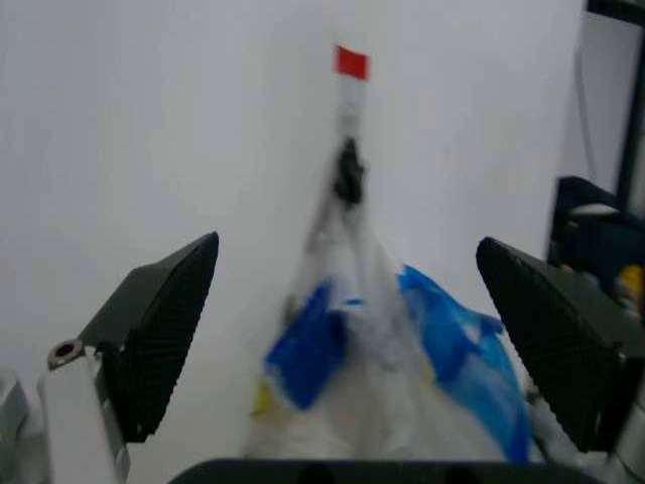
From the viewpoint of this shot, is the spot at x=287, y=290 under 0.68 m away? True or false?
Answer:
True.
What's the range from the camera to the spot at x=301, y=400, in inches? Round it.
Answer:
The spot at x=301, y=400 sits about 15 in away.
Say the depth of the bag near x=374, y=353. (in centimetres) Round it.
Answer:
About 34 cm.
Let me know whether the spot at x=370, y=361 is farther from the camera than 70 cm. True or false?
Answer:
False.
